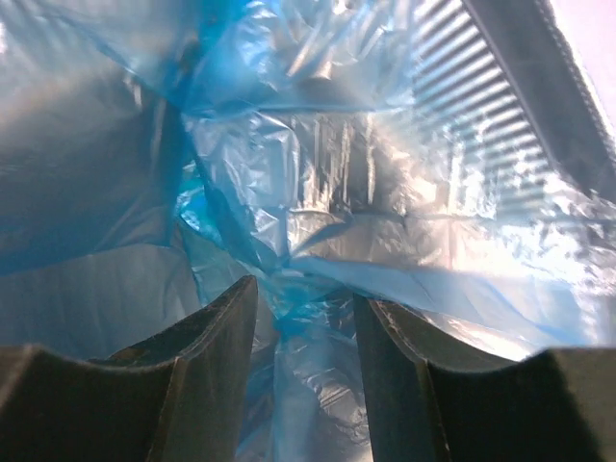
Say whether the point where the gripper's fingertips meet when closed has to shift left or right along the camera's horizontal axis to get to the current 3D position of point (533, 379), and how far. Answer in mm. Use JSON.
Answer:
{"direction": "right", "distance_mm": 24}

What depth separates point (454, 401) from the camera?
5.1 centimetres

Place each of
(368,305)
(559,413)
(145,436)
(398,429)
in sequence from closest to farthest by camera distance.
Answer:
1. (559,413)
2. (145,436)
3. (398,429)
4. (368,305)

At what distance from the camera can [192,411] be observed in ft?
0.229

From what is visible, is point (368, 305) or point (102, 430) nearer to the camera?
point (102, 430)

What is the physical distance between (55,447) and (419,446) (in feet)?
0.182

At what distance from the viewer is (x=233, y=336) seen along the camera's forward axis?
0.340ft

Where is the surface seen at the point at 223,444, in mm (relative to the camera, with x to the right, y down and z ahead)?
(-21, 53, 95)

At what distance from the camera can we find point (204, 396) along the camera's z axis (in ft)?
0.254

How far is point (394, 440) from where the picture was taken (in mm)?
82

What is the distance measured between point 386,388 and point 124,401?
2.39 inches

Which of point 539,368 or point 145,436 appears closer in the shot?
point 539,368

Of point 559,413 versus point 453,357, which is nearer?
point 559,413

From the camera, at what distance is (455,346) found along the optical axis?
0.081 metres

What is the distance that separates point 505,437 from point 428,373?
1.9 cm

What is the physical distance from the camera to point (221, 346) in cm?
9.2

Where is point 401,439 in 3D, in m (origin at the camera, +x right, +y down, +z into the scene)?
(0.019, 0.041, 0.076)

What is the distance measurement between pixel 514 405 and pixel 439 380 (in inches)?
0.62

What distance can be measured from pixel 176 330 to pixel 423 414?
0.059 m

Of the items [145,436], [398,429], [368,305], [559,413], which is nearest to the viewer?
[559,413]

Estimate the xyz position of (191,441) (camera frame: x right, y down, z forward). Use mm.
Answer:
(-22, 39, 70)

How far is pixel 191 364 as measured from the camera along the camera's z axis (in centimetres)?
6.9

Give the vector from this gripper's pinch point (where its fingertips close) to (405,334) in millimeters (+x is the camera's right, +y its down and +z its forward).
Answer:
(24, 4, -61)

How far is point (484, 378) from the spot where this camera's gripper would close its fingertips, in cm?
10.9

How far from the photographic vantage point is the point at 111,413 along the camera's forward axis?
0.157ft

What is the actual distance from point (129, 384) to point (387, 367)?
2.35 inches
